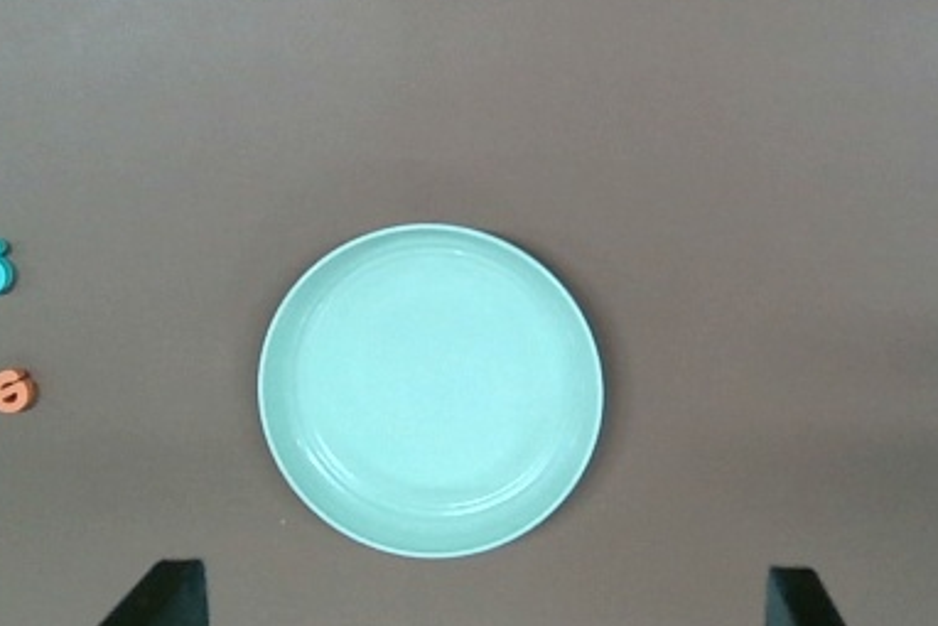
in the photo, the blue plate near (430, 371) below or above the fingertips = above
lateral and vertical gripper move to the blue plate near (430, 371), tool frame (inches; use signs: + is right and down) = -2.4, 2.5
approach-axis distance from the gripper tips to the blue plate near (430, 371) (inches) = 15.6
